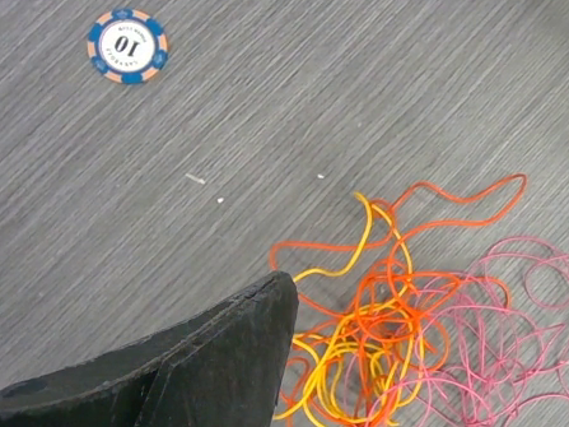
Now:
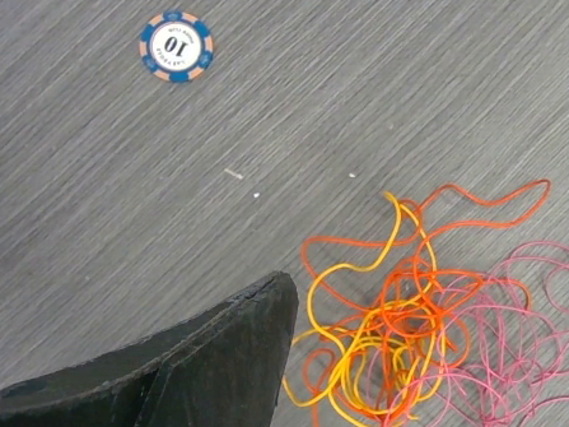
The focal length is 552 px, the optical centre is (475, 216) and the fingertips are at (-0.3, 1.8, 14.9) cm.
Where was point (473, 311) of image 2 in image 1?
[452, 312]
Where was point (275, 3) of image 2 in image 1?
out of view
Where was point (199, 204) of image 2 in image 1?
[159, 212]
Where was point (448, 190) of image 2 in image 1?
[421, 188]
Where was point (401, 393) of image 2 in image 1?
[380, 399]
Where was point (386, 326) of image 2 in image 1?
[362, 332]
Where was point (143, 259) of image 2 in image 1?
[101, 272]
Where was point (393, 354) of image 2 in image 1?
[371, 360]
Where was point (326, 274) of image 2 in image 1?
[297, 280]
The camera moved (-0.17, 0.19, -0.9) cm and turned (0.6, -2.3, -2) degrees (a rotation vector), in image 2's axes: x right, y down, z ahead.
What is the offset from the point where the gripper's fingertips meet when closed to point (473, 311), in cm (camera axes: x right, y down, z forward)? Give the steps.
In image 1: (452, 312)
Lens distortion: small
With the camera's turn undone = (452, 312) rotated by (-0.6, 2.3, 2) degrees = (471, 317)
Disparity in y = 317 - 311 = 6 px, too small to triangulate
Depth ~ 32.9 cm
Right of the camera = (x - centre x) * depth / focal length = (473 - 475) * 32.9 / 552 = -0.1 cm
Down from the camera = (y - centre y) * depth / focal length = (311 - 216) * 32.9 / 552 = 5.7 cm
Offset = (right, down, depth) - fingertips = (-0.1, 5.7, 32.9) - (-0.3, 1.8, 14.9) = (0.2, 3.9, 18.0) cm
Would the fingertips close on that exact spot? no
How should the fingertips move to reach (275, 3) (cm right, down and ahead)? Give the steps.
In image 1: out of view, so can't triangulate
Depth ~ 31.8 cm
Right of the camera ~ -11.6 cm
Down from the camera ~ -12.4 cm
Offset = (right, down, depth) - fingertips = (-11.6, -12.4, 31.8) - (-0.3, 1.8, 14.9) = (-11.3, -14.2, 16.9) cm
Would the fingertips close on that exact spot? no
